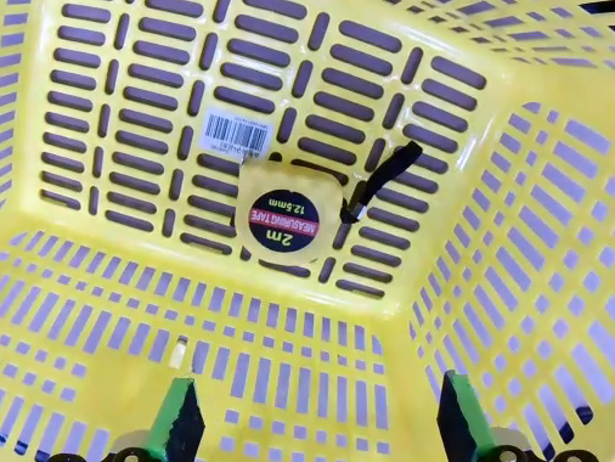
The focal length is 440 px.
Q1. what depth is the yellow-and-black tape measure at pixel 281,220 at
[millimeters] Reply in plain English.
A1. The camera is 265 mm from the yellow-and-black tape measure at pixel 281,220.

Q2. i need the depth for the barcode sticker at pixel 238,133
[millimeters] Reply in plain English.
A2. 262 mm from the camera.

Q3. What distance is point 303,293 from the camera at in millimeters? Reply in plain English.
A3. The camera is 315 mm from point 303,293.

Q4. Tell me how far into the scene point 512,66 sits, measured from the camera. [millimeters] Reply in plain English.
A4. The depth is 233 mm.

Q5. Could you estimate how far point 11,33 is from the camera in millimeters? Reply in plain English.
A5. About 203 mm from the camera.

Q6. How far are the yellow-and-black tape measure at pixel 281,220 and the barcode sticker at pixel 238,133 from each other in millimeters? Reply in plain English.
A6. They're about 59 mm apart.

Q7. what is distance between point 423,302 and point 354,303
[millimeters] Reply in plain English.
A7. Approximately 51 mm.

Q8. Report the point-to-point distance between point 404,84 and point 11,33. [millimeters] Reply in plain English.
A8. Best guess: 237 mm.

